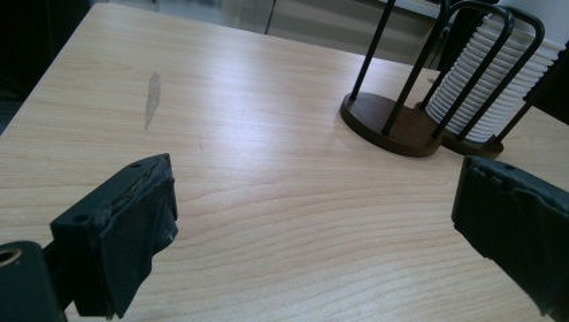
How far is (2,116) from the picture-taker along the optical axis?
3.212 ft

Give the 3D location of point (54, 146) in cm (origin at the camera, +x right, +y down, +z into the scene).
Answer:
(-13.1, -0.8, 16.4)

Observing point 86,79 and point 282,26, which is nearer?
point 86,79

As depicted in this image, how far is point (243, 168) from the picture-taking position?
19.5cm

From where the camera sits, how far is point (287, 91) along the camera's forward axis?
31.4 cm

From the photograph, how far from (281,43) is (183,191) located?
354mm

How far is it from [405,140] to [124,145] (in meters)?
0.23

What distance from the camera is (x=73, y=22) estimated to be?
1.10m

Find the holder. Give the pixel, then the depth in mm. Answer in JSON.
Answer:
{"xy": [392, 126], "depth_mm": 285}

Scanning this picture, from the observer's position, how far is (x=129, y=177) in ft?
0.23

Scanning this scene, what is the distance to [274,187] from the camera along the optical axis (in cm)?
18.8

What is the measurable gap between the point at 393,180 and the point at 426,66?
76.70 inches

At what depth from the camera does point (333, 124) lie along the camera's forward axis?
0.28 meters

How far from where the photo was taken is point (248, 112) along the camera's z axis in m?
0.26

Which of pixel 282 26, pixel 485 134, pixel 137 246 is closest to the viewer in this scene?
pixel 137 246

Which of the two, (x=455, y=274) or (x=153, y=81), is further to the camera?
(x=153, y=81)

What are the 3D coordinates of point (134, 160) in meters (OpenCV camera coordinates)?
(-0.090, -0.001, 0.174)

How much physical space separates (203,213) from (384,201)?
0.13 metres
